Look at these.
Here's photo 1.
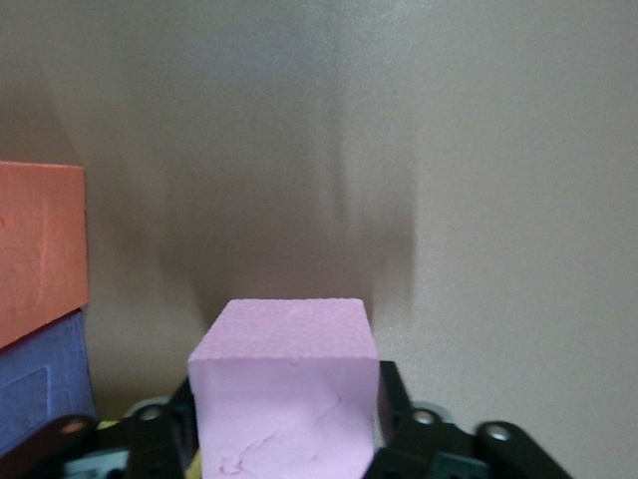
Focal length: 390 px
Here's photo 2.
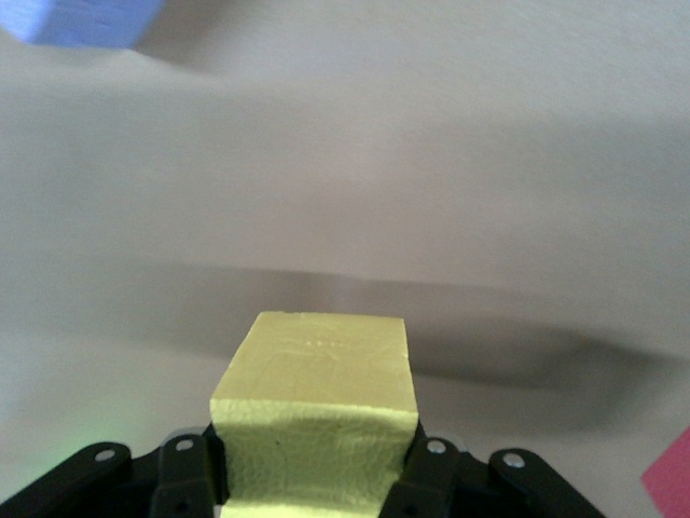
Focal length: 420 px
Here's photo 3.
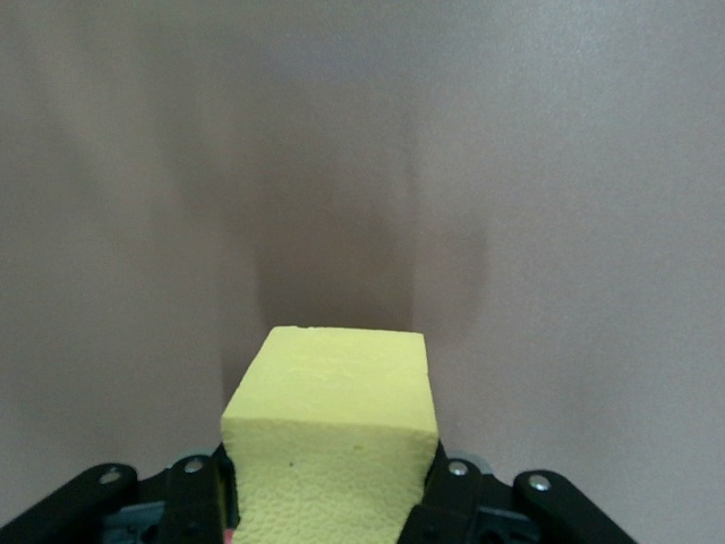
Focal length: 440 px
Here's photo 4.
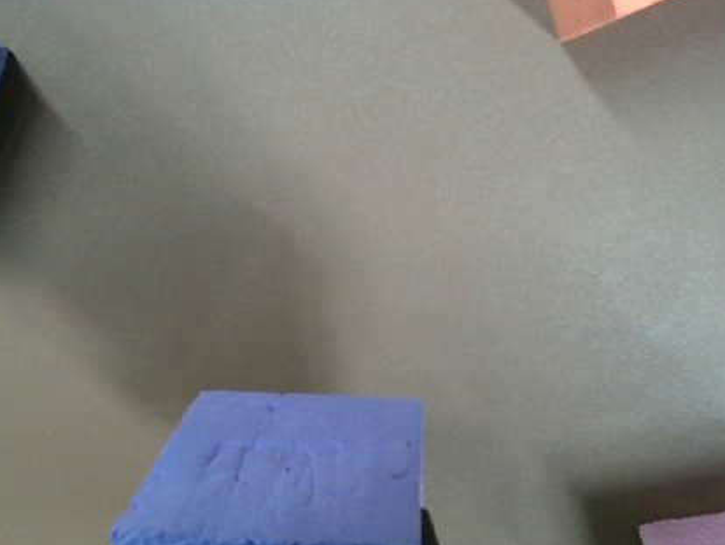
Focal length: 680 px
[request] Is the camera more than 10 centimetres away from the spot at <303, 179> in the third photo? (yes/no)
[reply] Yes
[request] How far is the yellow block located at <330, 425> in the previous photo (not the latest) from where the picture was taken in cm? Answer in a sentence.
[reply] The yellow block located at <330, 425> in the previous photo (not the latest) sits 11 centimetres from the camera.
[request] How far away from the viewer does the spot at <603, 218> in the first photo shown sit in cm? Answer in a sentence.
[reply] The depth of the spot at <603, 218> in the first photo shown is 17 centimetres.
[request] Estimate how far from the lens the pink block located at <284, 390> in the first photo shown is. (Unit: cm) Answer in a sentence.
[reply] The distance between the lens and the pink block located at <284, 390> in the first photo shown is 12 centimetres.
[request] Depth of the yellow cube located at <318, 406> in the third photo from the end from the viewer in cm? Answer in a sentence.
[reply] The estimated depth of the yellow cube located at <318, 406> in the third photo from the end from the camera is 11 centimetres.
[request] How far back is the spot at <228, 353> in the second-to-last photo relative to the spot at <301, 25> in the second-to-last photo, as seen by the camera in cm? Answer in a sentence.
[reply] Relative to the spot at <301, 25> in the second-to-last photo, the spot at <228, 353> in the second-to-last photo is further back by 3 centimetres.
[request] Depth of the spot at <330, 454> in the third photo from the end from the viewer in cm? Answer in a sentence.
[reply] Measured from the camera, the spot at <330, 454> in the third photo from the end is 12 centimetres away.
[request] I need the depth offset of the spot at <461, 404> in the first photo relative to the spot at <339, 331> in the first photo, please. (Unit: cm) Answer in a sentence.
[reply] The depth of the spot at <461, 404> in the first photo exceeds that of the spot at <339, 331> in the first photo by 5 centimetres.
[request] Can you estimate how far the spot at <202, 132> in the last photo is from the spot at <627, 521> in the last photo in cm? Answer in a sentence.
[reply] The direct distance between the spot at <627, 521> in the last photo and the spot at <202, 132> in the last photo works out to 20 centimetres.
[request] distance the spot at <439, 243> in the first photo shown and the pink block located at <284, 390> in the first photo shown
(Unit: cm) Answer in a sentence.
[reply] A straight line from the spot at <439, 243> in the first photo shown to the pink block located at <284, 390> in the first photo shown would be 9 centimetres long.
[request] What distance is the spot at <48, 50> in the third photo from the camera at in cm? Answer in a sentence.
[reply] Looking through the camera, the spot at <48, 50> in the third photo is about 19 centimetres away.
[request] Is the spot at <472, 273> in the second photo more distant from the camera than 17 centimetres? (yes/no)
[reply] Yes
